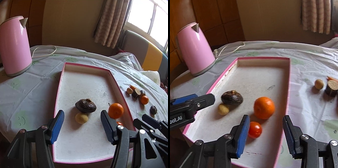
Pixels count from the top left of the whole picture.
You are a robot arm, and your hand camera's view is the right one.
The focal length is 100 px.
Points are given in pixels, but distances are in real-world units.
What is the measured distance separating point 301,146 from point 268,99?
116 mm

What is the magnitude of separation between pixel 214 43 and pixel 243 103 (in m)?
1.334

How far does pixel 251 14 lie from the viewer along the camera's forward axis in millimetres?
1327

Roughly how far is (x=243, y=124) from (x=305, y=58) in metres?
0.339

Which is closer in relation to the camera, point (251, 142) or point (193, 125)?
point (251, 142)

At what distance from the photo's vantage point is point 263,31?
1.413m

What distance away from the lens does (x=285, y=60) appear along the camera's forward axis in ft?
0.985

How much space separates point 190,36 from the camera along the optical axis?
330 mm

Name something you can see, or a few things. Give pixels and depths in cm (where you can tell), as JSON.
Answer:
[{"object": "red tomato", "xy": [255, 129], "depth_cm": 14.8}, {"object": "dark wrinkled fruit", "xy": [231, 97], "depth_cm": 20.3}, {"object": "tan ball", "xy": [318, 84], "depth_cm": 20.7}, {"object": "pink-rimmed tray", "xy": [286, 91]}, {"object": "cut stub", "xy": [333, 88], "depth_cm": 17.8}, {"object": "white patterned cloth", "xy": [323, 68], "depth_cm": 27.2}]

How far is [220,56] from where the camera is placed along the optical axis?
18.69 inches

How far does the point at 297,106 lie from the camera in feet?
0.632

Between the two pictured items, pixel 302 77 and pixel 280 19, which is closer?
pixel 302 77

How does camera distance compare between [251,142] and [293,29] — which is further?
[293,29]

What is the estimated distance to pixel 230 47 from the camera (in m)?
0.597

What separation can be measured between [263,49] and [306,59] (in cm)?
20.3

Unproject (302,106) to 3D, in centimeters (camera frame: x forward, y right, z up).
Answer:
(18.9, 10.1, -4.7)

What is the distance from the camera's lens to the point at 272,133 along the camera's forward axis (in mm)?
159

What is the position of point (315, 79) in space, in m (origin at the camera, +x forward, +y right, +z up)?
(0.245, 0.170, 0.017)
